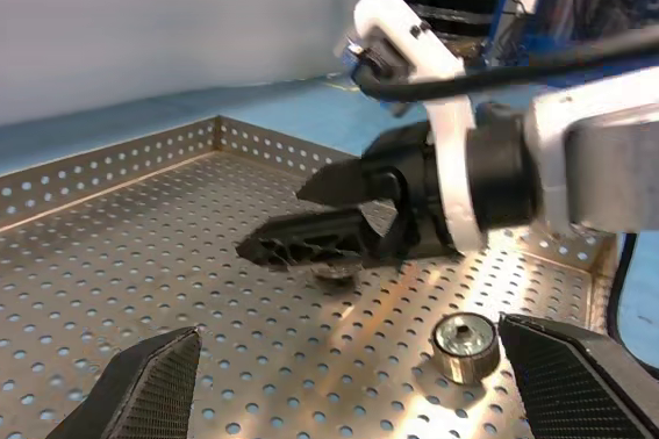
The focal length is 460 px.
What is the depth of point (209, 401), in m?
0.232
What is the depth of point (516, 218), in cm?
20.0
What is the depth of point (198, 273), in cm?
32.4
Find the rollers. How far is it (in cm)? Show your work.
Pixel: (466, 346)
Endpoints: (460, 313), (472, 383)
Size in pixels = √((472 − 460)² + (383 − 313)²) = 71 px
Actual size ≈ 4.0 cm
Distance = focal length × actual size ÷ size in pixels = 460 × 4.0 ÷ 71 = 25.9 cm
